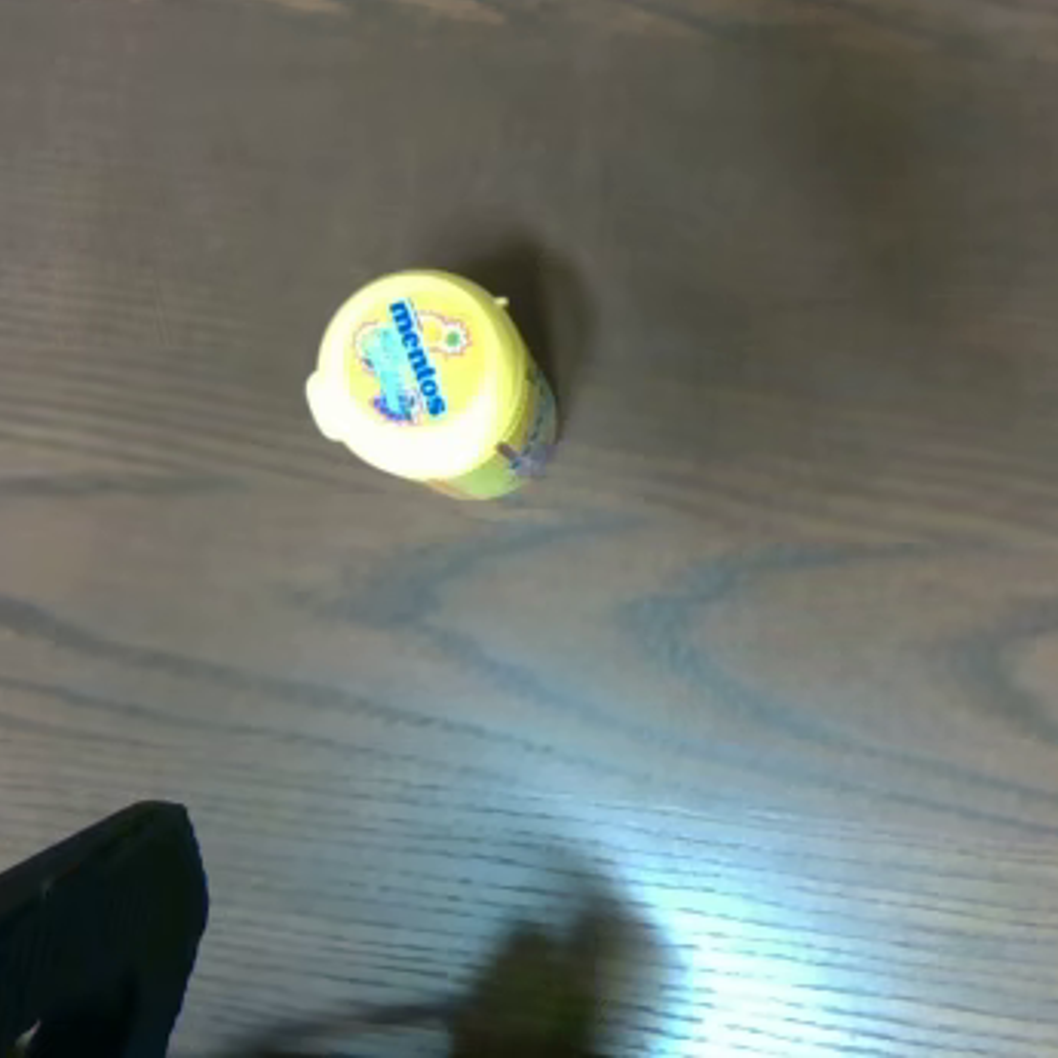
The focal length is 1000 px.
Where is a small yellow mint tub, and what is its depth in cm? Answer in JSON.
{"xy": [430, 394], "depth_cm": 26.1}
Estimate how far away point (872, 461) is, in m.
0.348
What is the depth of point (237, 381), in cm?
35.8
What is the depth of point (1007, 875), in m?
0.334
